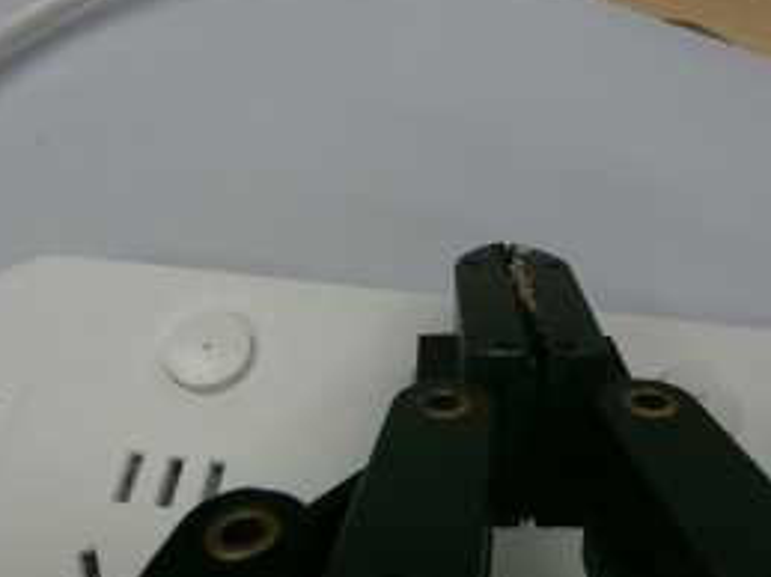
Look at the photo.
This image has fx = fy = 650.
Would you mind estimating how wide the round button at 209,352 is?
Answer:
1.4 cm
